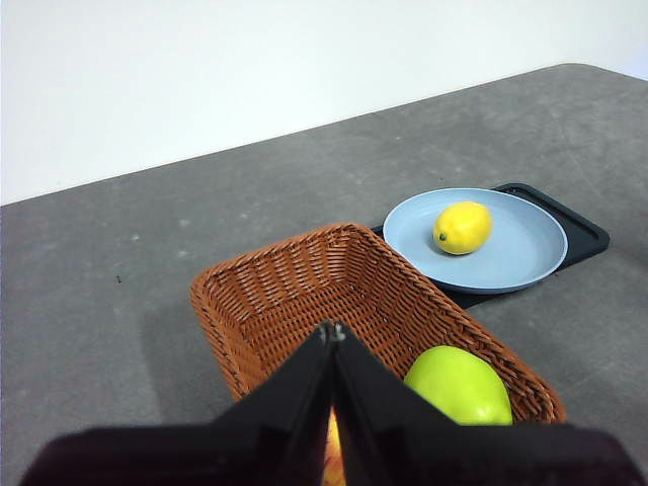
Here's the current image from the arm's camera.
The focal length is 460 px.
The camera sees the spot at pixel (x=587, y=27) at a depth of 1.034 m.
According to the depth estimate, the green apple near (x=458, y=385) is 0.304 m from the camera.
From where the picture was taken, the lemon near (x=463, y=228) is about 0.501 m away.
